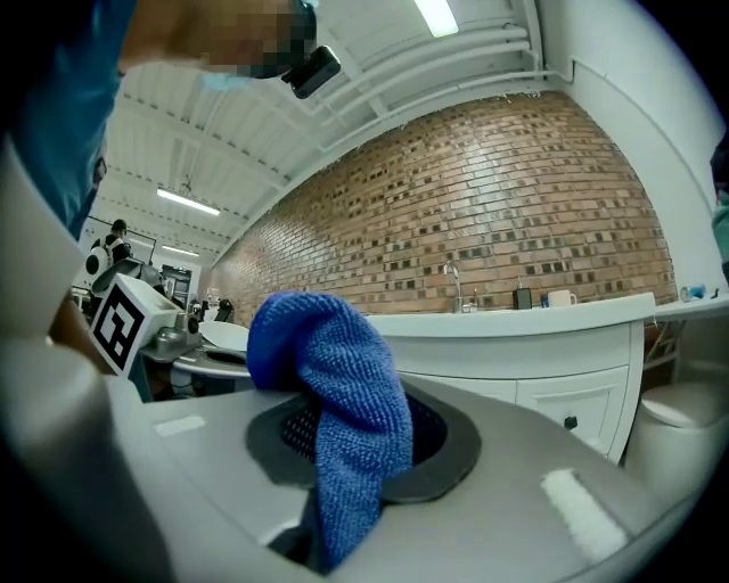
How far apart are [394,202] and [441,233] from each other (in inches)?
16.68

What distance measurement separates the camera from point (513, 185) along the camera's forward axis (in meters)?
0.692

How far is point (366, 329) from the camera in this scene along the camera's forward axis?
7.3 centimetres

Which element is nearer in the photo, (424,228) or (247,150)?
(424,228)

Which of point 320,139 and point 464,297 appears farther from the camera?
point 320,139

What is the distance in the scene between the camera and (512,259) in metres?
0.675

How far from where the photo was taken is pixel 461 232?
829 millimetres

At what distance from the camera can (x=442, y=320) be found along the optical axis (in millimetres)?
357

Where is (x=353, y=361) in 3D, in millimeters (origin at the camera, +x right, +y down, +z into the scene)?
(-5, 28, 63)

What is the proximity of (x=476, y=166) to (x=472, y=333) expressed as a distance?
1.080 metres

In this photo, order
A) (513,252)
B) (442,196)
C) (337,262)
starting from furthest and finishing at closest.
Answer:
(337,262), (442,196), (513,252)

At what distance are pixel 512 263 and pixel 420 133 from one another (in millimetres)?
1240

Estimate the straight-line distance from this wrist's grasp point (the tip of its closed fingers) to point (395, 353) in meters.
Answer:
0.370

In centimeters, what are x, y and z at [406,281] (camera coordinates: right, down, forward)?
(23.0, -3.6, 96.0)

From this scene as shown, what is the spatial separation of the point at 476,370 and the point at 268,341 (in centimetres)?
42.4

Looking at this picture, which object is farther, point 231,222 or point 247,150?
point 231,222

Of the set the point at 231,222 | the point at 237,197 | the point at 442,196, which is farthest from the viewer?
the point at 231,222

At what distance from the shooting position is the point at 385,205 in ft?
3.741

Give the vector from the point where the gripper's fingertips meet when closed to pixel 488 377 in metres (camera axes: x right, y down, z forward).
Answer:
(0.280, 0.147, 0.205)

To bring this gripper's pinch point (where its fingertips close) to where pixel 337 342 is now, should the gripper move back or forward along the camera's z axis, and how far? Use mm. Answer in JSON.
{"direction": "back", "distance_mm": 39}

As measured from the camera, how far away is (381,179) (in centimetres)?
121.5

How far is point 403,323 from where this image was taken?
0.405 m

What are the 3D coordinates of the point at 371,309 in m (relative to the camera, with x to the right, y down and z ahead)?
(0.039, 0.130, 1.052)

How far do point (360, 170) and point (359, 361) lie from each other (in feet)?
5.595

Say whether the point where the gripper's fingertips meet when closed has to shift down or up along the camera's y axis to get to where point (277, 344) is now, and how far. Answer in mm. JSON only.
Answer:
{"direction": "up", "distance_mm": 27}

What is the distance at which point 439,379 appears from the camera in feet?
1.213

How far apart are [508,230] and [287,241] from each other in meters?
1.981
